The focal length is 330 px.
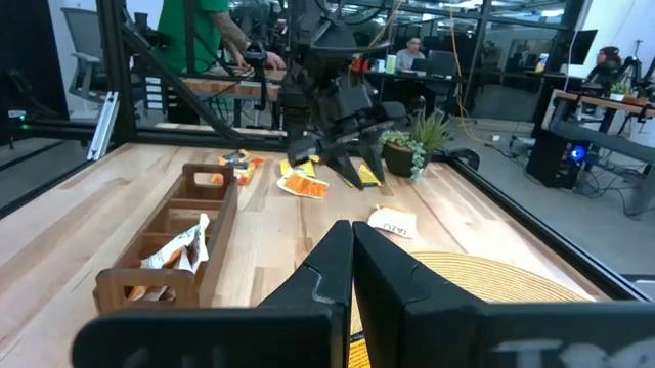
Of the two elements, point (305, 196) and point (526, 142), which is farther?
point (526, 142)

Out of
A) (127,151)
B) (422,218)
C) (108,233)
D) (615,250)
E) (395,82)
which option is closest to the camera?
(108,233)

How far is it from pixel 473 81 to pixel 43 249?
16.456 feet

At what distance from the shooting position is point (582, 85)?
3311 mm

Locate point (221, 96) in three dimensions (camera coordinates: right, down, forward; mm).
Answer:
(-521, -424, 1666)

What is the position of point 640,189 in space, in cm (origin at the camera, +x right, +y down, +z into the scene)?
(255.4, 6.9, 268.0)

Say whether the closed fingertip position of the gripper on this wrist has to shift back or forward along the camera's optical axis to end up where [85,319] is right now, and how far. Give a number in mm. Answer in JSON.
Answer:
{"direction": "forward", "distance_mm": 176}

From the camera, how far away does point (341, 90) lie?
452 mm

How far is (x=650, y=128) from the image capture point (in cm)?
271.2

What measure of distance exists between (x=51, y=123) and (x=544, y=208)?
307.6cm

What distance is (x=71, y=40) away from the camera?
2683 mm

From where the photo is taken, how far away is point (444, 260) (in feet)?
1.362

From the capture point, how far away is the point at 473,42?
4.397 metres

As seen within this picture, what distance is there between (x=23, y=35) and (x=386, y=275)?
360.5cm

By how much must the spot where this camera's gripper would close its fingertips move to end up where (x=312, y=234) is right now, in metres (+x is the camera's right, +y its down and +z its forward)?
(-0.028, 0.053, 0.338)

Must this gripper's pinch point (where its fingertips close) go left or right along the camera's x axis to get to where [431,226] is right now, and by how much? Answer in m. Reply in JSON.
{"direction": "right", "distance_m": 0.146}

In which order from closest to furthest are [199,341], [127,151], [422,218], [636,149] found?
[199,341] → [422,218] → [127,151] → [636,149]

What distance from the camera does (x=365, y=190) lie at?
1.954 feet

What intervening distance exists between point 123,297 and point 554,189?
3.560m

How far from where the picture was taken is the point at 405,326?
6.0 cm

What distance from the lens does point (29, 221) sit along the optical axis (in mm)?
409

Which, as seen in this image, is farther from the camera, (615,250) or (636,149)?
(636,149)

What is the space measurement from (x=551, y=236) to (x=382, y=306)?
1.673ft

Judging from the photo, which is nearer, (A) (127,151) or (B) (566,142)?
(A) (127,151)

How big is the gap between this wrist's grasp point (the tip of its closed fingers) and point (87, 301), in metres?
0.315

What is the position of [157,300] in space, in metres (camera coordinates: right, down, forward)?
(-0.148, 0.104, 0.291)

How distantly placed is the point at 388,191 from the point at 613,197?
3.421m
